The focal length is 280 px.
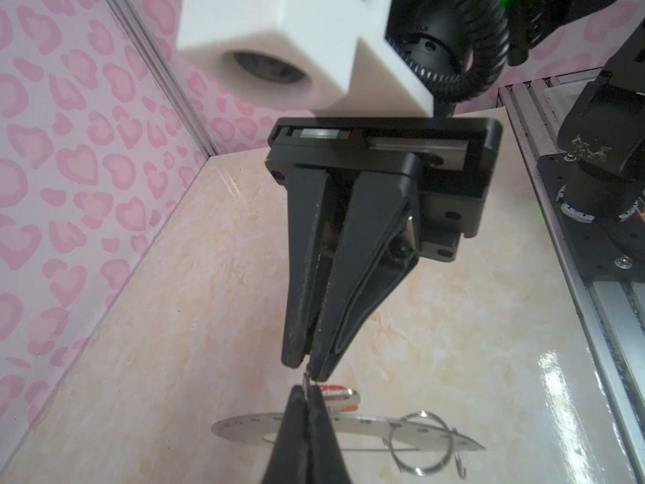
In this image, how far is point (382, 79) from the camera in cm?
8.6

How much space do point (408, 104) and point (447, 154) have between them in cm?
2.3

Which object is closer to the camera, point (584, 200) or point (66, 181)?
point (584, 200)

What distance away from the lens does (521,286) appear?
0.344 metres

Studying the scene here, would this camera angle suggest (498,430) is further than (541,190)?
No

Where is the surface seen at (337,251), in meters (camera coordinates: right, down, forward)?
(0.005, 0.004, 0.111)

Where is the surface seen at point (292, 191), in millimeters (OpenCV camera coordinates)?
(-14, -21, 124)

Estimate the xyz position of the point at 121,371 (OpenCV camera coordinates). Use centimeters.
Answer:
(-31.5, 18.9, 41.6)

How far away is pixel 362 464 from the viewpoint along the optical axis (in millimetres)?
278

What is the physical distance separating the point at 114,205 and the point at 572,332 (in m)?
0.751

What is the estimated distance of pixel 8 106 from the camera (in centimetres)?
40.5

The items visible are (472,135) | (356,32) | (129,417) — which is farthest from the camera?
(129,417)

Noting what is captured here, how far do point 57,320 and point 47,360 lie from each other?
6.0 centimetres

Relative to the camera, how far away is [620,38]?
0.509 metres

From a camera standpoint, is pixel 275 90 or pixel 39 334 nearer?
pixel 275 90

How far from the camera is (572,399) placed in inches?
10.69

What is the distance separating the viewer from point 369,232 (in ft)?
0.347

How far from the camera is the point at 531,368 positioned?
11.53 inches

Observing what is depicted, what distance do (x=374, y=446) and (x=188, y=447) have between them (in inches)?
8.70

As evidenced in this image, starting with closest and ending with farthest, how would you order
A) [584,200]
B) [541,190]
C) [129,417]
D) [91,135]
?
[584,200] < [129,417] < [541,190] < [91,135]

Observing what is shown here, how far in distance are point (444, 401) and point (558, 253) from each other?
22.0 cm

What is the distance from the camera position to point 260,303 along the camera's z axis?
0.427 metres

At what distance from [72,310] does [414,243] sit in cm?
61.9
